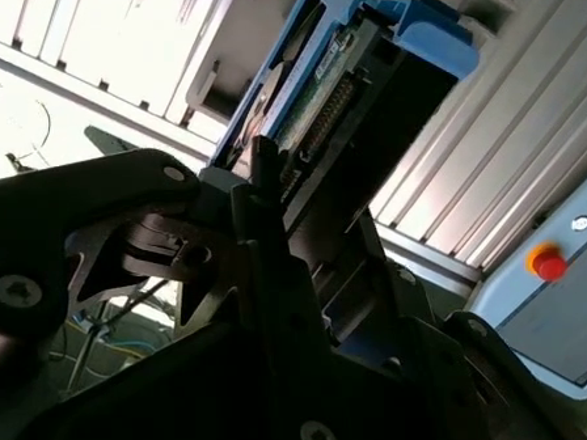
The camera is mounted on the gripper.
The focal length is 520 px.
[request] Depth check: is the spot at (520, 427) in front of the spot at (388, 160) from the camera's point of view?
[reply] yes
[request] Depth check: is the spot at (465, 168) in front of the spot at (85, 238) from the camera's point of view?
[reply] no
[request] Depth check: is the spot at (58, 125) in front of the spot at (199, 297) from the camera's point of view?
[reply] no
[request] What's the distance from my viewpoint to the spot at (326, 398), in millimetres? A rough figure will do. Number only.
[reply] 75
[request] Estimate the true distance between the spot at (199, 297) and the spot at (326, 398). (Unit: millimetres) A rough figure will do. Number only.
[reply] 46
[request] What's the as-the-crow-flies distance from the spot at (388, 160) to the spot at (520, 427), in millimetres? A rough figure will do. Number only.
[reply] 65
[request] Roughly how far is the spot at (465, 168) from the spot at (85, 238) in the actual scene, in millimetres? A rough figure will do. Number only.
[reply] 489
